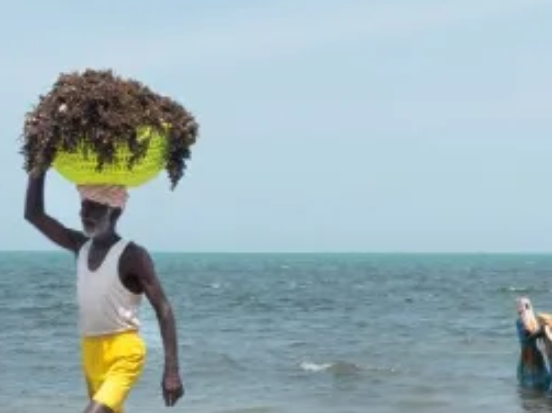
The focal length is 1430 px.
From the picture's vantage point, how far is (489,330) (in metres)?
29.7

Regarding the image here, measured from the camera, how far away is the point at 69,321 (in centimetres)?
3176

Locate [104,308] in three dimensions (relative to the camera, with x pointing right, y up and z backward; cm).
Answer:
(-74, -45, -632)

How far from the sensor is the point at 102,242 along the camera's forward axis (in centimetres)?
640

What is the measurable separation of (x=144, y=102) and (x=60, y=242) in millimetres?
897

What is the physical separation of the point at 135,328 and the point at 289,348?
18.9 m

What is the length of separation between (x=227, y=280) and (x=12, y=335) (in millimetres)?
46479

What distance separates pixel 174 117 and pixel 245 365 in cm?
1525

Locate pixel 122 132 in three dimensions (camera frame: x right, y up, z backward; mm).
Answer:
(-649, 311, -6200)

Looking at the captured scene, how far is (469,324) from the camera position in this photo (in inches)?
1274

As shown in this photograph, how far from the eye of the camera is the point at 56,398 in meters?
16.6

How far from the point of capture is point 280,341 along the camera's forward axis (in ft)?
88.7

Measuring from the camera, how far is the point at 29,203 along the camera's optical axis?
6.74m

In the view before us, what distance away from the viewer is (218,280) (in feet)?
242

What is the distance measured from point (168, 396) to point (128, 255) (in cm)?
65

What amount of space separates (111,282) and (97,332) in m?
0.25

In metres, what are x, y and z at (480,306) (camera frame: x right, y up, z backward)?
(6.05, -2.96, -42.00)

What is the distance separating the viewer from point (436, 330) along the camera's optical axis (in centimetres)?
3029
